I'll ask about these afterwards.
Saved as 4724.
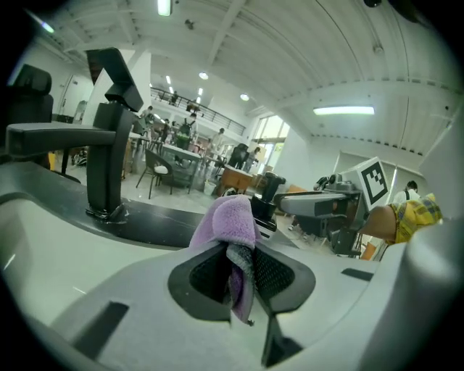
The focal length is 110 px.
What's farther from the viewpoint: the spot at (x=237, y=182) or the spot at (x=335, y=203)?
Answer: the spot at (x=237, y=182)
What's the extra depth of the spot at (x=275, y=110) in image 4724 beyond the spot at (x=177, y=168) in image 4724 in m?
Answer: around 0.46 metres
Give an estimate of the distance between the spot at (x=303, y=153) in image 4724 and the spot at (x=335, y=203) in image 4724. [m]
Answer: around 4.42 metres
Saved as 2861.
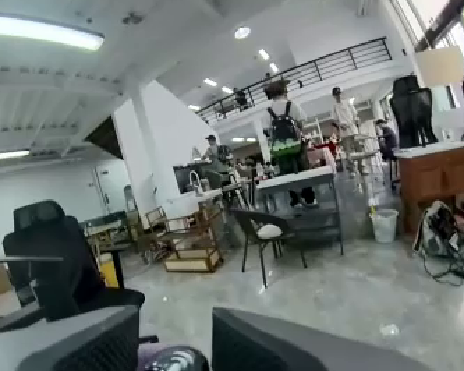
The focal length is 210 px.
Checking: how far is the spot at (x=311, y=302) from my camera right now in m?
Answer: around 1.38 metres
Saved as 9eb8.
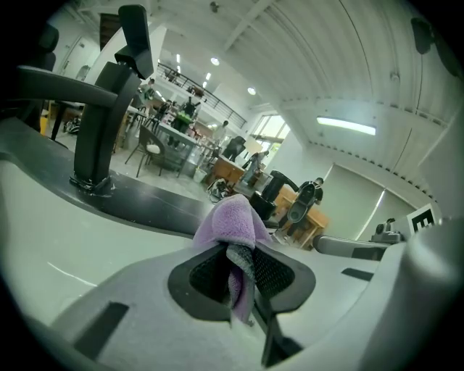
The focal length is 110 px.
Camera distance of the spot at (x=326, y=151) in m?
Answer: around 3.05 metres
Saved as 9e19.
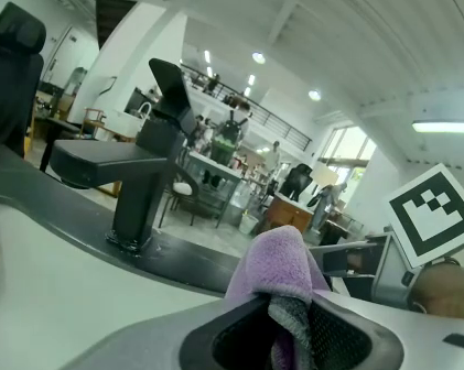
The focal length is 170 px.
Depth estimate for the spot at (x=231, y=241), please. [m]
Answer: around 2.07 metres
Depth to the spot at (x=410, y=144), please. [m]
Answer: around 2.12 metres
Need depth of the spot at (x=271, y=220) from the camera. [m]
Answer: around 2.34 metres
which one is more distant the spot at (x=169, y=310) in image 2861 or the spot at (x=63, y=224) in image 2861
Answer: the spot at (x=169, y=310) in image 2861
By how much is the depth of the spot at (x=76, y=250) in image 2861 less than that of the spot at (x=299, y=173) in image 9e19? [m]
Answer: 1.65 metres
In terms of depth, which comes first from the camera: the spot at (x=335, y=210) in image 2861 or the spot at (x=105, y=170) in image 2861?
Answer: the spot at (x=335, y=210) in image 2861
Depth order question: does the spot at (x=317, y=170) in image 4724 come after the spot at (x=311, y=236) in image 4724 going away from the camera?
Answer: yes
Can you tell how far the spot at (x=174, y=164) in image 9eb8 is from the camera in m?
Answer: around 2.08 metres
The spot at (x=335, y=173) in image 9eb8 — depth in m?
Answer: around 2.79 metres
